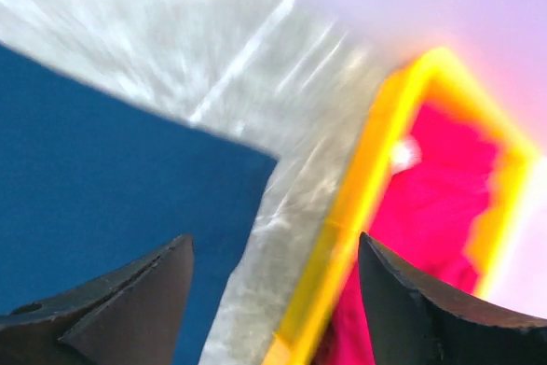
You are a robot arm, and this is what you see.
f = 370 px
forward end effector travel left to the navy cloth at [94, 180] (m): 0.100
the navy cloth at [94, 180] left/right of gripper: left
